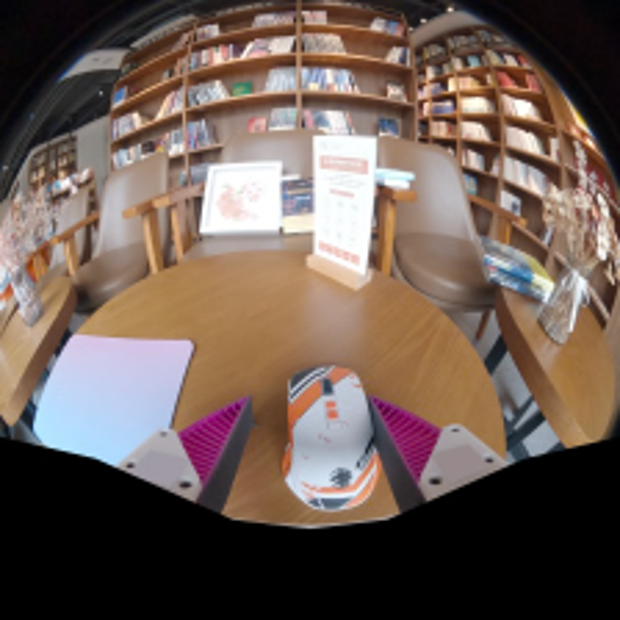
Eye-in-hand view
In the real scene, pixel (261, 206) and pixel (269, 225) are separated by 8.1cm, point to point.
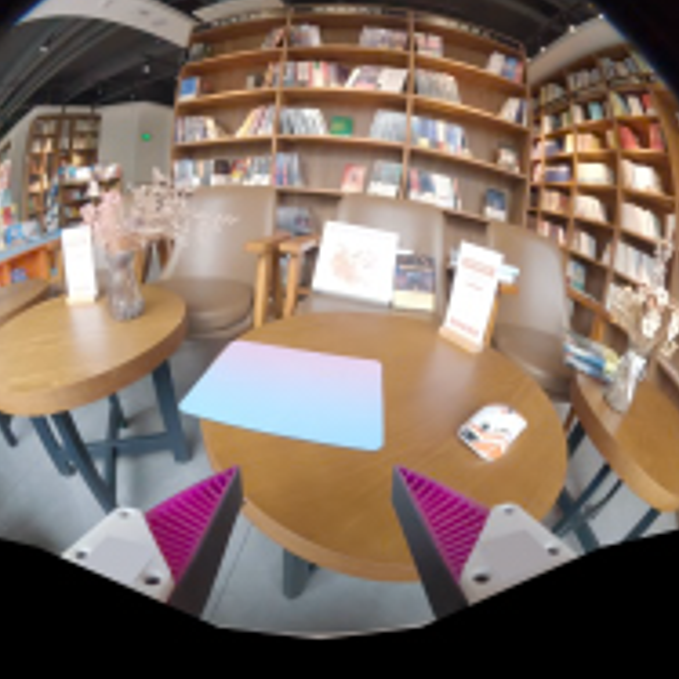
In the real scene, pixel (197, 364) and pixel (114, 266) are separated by 95.5cm, point to point.
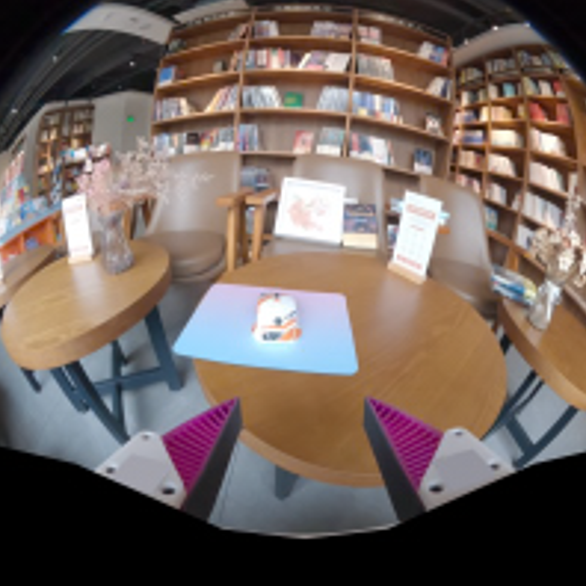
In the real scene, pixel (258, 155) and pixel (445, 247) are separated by 172.9cm, point to point.
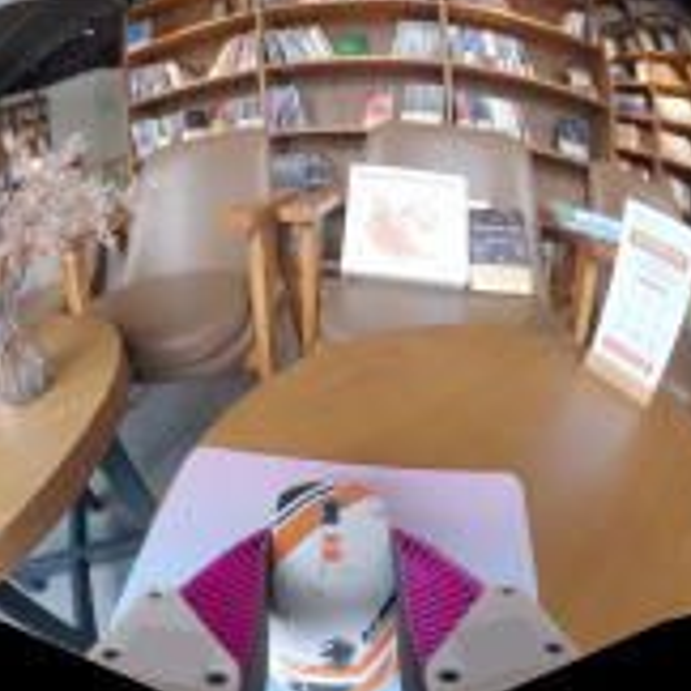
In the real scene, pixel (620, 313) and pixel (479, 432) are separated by 23.8cm, point to point.
